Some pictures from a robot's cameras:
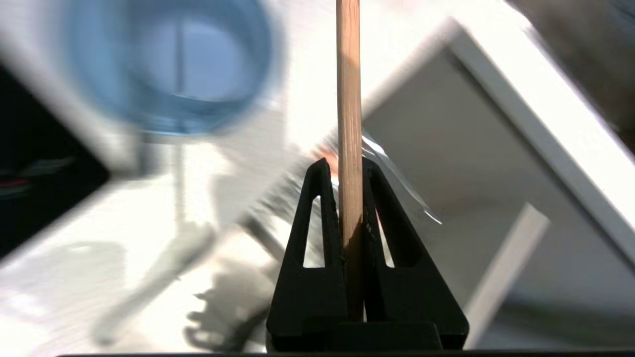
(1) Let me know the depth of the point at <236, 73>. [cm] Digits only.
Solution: 32.9
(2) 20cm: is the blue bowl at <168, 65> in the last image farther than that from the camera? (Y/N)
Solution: Y
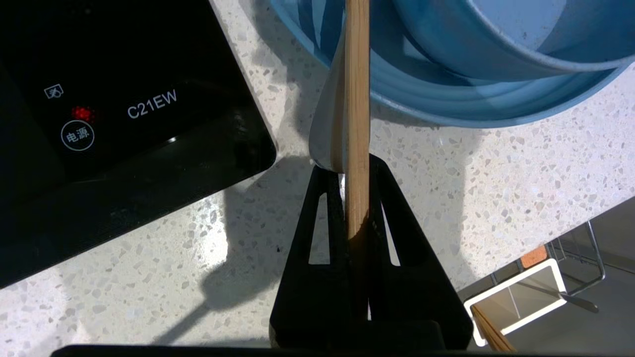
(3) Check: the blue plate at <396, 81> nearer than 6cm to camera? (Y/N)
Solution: N
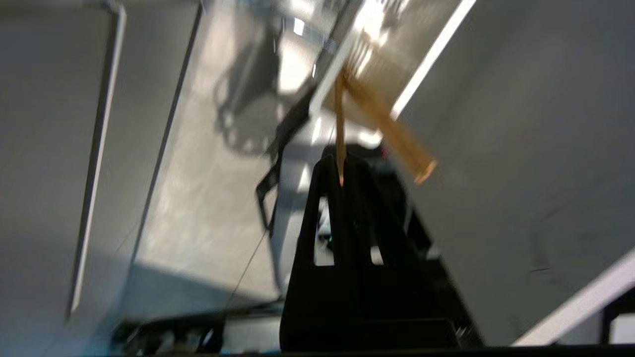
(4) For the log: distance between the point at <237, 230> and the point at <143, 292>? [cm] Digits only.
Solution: 43.1
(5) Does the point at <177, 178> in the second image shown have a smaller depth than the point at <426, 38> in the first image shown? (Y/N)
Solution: Y
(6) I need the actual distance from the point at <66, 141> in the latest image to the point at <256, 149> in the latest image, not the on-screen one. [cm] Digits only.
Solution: 55.4
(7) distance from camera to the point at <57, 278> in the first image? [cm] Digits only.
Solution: 26.2
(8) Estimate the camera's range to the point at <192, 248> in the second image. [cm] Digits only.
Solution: 14.3
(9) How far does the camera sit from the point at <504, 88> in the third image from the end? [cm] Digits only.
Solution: 47.1
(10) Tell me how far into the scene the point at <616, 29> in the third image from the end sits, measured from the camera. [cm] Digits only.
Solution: 70.2
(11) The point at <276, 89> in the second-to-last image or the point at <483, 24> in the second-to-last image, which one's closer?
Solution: point at <483, 24> in the second-to-last image
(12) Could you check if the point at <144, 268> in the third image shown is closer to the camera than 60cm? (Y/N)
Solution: N
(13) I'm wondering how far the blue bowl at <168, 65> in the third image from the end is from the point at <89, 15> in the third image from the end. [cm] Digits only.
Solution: 7.6
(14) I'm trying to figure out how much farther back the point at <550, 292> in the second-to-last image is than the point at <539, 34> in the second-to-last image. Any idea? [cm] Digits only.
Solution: 33.8
